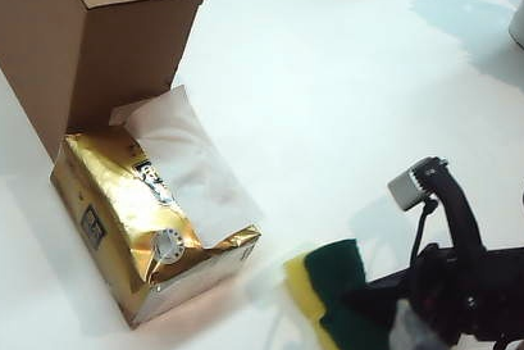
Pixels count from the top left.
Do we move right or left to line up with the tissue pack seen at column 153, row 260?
left

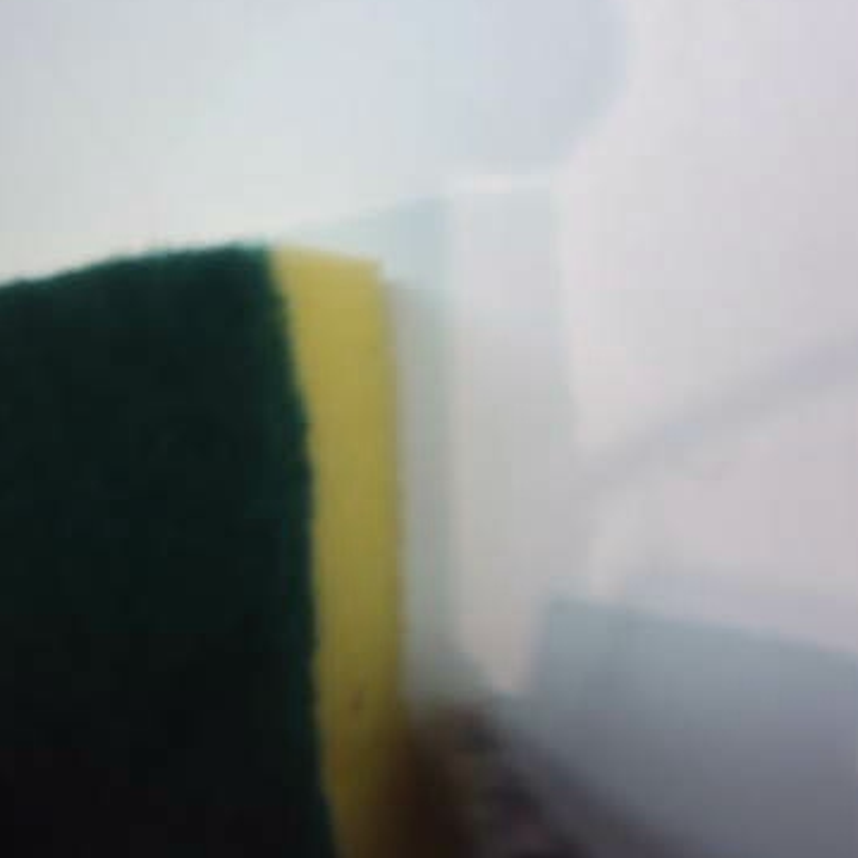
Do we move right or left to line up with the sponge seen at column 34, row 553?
left

